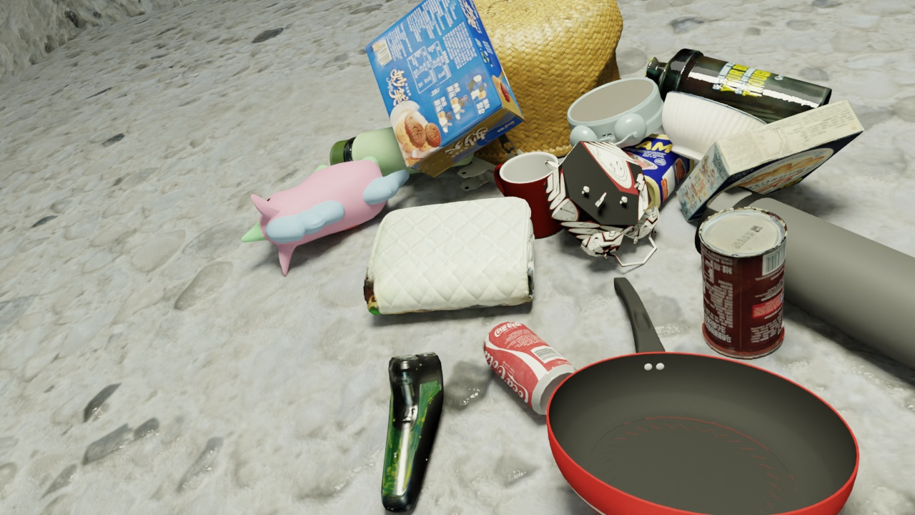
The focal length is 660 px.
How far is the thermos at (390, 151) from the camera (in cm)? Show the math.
Opposite edges: (339, 141), (463, 166)
Real size across the line of sight ~ 19.4 cm
Size in pixels = sqrt((463 - 339)**2 + (166 - 141)**2) = 126 px
Depth = focal length * real size / size in pixels = 660 * 19.4 / 126 = 101.6 cm
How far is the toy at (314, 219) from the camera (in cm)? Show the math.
Opposite edges: (241, 240), (370, 158)
Real size across the line of sight ~ 21.5 cm
Size in pixels = sqrt((370 - 241)**2 + (240 - 158)**2) = 153 px
Depth = focal length * real size / size in pixels = 660 * 21.5 / 153 = 92.7 cm
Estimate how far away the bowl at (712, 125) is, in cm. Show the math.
Opposite edges: (667, 93), (766, 123)
Real size across the line of sight ~ 11.9 cm
Size in pixels = sqrt((766 - 667)**2 + (123 - 93)**2) = 103 px
Depth = focal length * real size / size in pixels = 660 * 11.9 / 103 = 76.3 cm
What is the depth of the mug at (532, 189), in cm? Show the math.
Opposite edges: (537, 151), (537, 238)
Real size across the line of sight ~ 11.1 cm
Size in pixels = 238 - 151 = 87 px
Depth = focal length * real size / size in pixels = 660 * 11.1 / 87 = 84.2 cm
